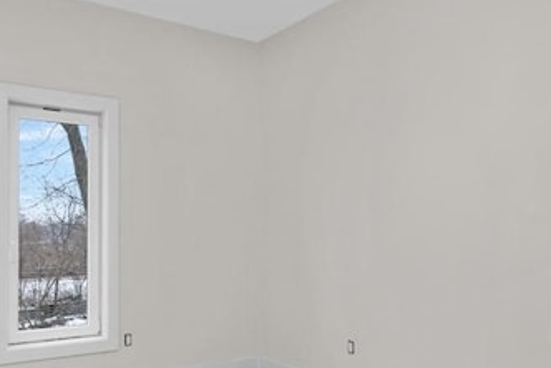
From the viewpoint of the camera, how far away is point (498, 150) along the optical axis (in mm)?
3149

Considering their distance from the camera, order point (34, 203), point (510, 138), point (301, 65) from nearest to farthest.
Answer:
1. point (510, 138)
2. point (34, 203)
3. point (301, 65)

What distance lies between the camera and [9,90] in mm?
3534

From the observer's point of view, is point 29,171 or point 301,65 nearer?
point 29,171

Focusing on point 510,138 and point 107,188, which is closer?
point 510,138

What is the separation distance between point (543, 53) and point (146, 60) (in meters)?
2.70

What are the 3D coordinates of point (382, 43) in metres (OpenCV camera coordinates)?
(0.70, -0.93, 3.83)

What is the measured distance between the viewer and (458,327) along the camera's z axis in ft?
10.6

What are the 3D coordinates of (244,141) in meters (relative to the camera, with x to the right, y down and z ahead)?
(-0.29, -0.36, 4.79)

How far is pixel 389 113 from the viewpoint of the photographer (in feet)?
12.3

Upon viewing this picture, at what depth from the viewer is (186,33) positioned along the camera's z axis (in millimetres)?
4507

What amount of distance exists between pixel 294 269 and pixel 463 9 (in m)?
2.22

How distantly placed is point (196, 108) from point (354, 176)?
1452mm

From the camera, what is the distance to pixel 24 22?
3655 millimetres

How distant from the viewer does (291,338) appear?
4387 millimetres

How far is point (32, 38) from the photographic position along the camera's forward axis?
145 inches

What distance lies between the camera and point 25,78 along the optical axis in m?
3.63

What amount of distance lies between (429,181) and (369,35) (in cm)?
115

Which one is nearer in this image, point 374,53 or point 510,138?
point 510,138

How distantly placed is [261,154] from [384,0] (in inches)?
64.8

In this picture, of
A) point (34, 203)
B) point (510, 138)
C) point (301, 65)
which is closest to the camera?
point (510, 138)

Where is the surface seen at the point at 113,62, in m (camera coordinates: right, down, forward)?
(-1.24, -0.92, 4.06)

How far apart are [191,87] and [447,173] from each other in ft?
7.14
